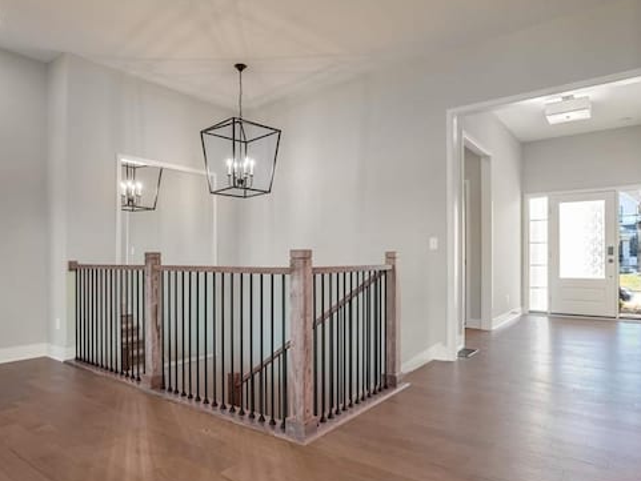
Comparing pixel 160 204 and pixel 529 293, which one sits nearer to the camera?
pixel 160 204

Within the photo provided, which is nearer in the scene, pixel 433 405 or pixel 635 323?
pixel 433 405

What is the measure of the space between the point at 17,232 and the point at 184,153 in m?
2.09

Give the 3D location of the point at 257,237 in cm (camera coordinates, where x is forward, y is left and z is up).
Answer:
(606, 89, 4)

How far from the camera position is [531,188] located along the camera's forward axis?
7.96 m

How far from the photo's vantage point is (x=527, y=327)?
6.38 meters

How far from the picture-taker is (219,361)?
564 centimetres

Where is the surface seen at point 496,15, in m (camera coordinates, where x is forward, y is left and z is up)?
(3.80, -1.48, 1.90)

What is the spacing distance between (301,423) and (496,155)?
542cm

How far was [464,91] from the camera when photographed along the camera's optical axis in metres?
4.37

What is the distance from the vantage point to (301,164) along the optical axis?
224 inches

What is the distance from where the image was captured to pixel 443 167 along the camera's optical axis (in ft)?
14.7

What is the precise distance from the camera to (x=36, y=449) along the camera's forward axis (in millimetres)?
2239

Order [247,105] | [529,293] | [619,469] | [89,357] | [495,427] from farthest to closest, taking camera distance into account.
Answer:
[529,293] → [247,105] → [89,357] → [495,427] → [619,469]

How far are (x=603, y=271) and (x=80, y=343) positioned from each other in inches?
303

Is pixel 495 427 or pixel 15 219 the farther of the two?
pixel 15 219

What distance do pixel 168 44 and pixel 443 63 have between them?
2.73 metres

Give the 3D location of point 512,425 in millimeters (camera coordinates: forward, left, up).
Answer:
(2703, -1172, -1139)

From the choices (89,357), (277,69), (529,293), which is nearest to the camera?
(89,357)

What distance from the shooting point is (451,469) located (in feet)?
6.98

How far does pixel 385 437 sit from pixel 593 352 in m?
3.32

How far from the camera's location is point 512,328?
247 inches

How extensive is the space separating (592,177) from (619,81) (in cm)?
423
